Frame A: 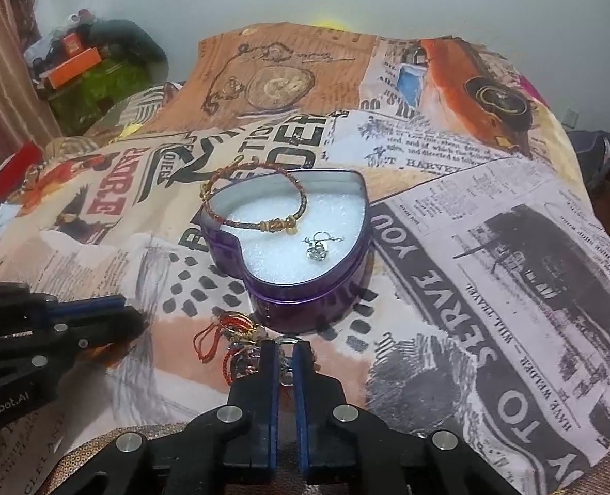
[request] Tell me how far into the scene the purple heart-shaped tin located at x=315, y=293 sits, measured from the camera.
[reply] ~140 mm
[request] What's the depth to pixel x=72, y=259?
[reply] ~218 mm
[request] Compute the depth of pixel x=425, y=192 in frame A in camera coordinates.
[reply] ~226 mm
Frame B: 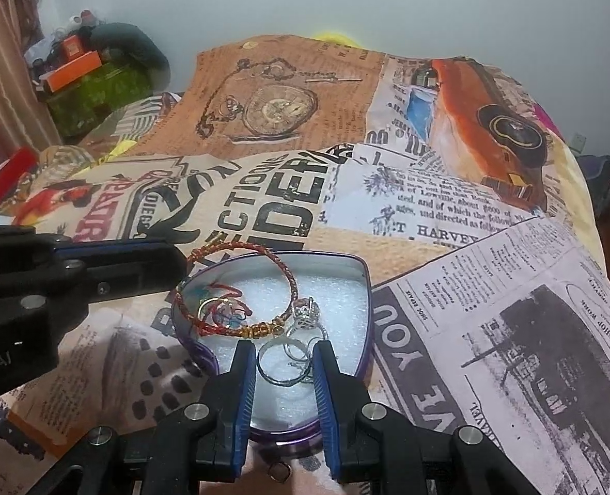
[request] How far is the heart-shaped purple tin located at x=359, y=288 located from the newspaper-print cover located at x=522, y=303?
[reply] ~117 mm
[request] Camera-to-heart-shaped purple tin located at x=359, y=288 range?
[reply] ~151 mm
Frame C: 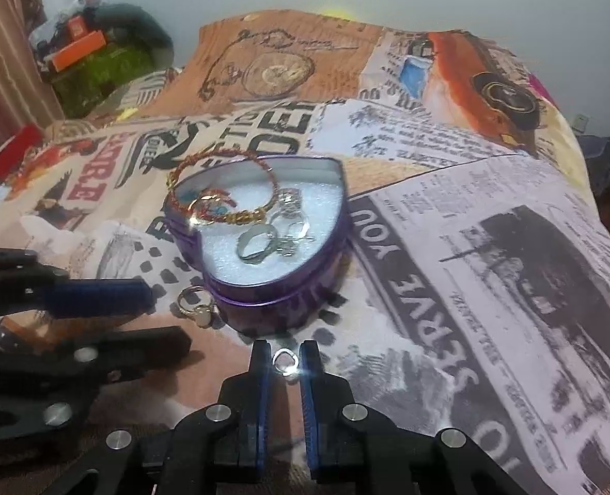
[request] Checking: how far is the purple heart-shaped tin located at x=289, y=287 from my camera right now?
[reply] ~126 mm
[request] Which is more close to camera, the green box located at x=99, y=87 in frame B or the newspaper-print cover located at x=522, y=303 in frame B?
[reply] The newspaper-print cover
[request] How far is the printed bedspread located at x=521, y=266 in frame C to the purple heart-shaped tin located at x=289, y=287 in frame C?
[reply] ~132 mm
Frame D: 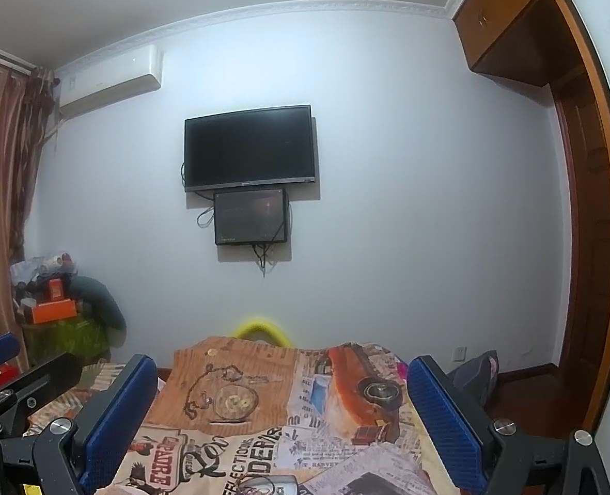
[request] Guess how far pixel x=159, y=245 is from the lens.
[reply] ~1761 mm
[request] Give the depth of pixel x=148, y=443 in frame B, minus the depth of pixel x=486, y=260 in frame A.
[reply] -113 mm
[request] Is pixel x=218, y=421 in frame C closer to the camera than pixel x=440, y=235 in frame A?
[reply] Yes
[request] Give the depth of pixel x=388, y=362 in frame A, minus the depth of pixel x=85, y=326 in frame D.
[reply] -1364 mm
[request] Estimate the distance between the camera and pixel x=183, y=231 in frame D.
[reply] ~1755 mm
